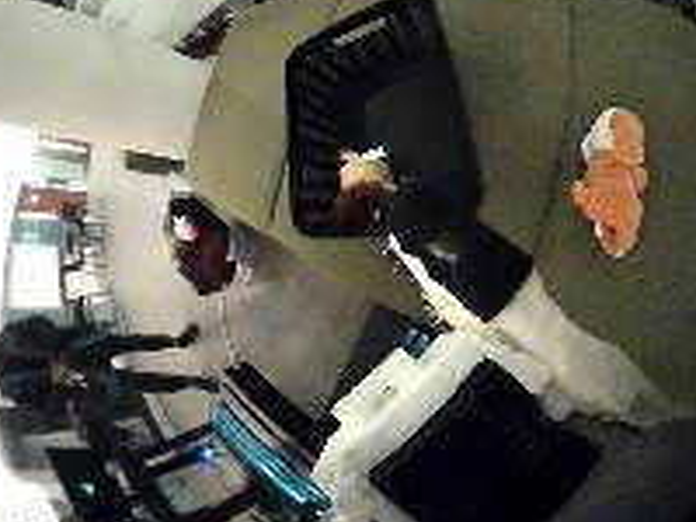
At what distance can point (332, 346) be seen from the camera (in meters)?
1.212

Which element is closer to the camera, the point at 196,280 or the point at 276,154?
the point at 276,154

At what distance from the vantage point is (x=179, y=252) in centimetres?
133.5

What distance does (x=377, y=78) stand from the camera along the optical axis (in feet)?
1.490

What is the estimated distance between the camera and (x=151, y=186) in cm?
226.7

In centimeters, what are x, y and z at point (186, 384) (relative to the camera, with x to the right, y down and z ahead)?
(-109.9, 93.3, 161.9)

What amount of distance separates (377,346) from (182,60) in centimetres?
145.2

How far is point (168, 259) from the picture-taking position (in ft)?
4.373

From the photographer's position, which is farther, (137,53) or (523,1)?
(137,53)

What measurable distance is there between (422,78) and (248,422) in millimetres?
658

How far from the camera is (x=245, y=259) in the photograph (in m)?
1.383

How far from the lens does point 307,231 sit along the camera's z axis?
433 millimetres

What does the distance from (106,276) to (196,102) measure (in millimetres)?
5037

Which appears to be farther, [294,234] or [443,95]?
[294,234]

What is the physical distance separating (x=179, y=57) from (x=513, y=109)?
1.390m

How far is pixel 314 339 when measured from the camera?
126.0cm

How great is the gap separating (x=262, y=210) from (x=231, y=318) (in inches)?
45.65

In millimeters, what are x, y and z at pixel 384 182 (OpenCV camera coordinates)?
(61, -126, 413)

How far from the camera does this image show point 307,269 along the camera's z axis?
123.0 cm

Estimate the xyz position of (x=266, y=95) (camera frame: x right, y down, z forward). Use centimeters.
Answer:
(-24.1, -47.1, 63.4)

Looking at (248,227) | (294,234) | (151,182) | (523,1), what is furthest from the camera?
(151,182)

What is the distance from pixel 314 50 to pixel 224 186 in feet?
1.788

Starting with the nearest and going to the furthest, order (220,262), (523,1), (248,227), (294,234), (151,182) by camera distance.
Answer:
(523,1) < (294,234) < (220,262) < (248,227) < (151,182)
